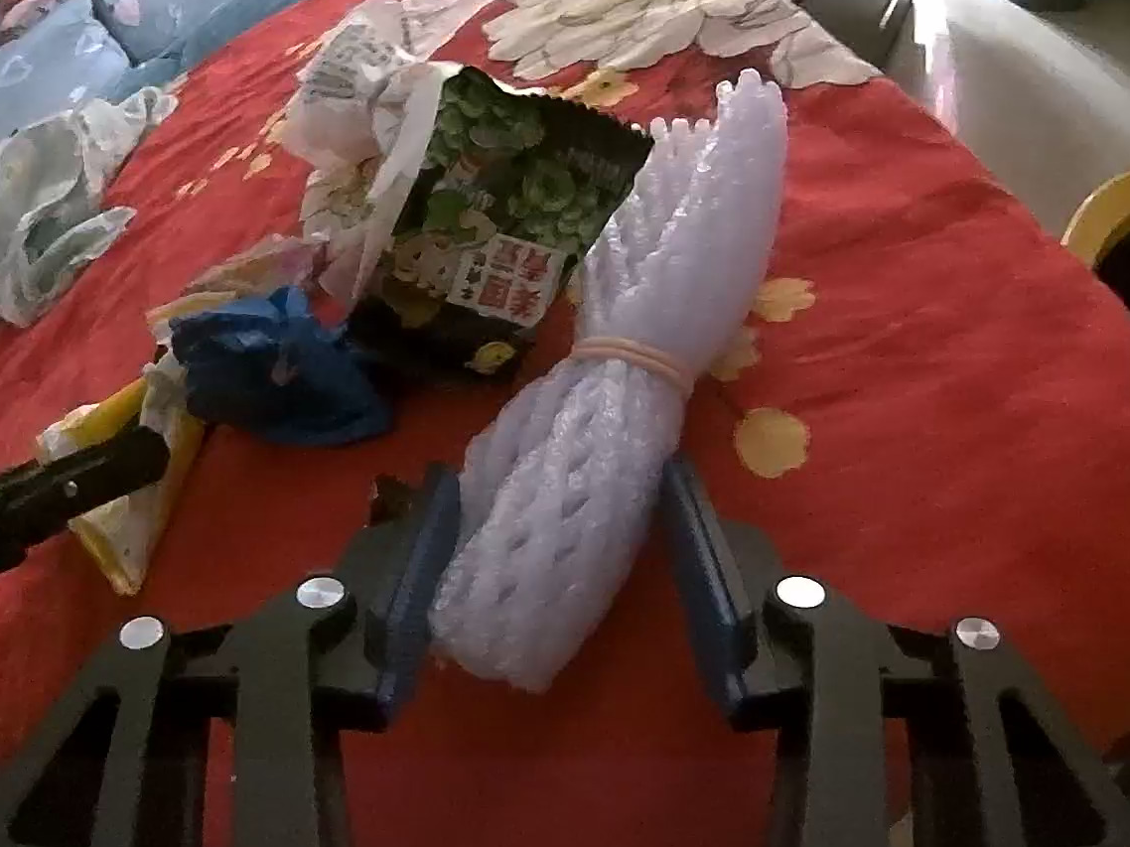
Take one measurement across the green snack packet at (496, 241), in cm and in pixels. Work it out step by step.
Real size ≈ 7.4 cm
Opposite edges: (445, 370), (554, 97)
Size in the image = sqrt((554 - 445)^2 + (370 - 97)^2) = 294 px
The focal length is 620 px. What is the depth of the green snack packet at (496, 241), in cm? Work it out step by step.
Distance from the camera = focal length * real size / size in the image = 620 * 7.4 / 294 = 15.6 cm
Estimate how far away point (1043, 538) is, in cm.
8.9
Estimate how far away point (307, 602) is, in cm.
7.3
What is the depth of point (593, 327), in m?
0.13
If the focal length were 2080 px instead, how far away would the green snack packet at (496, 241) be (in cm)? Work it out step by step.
Distance from the camera = focal length * real size / size in the image = 2080 * 7.4 / 294 = 52.4 cm
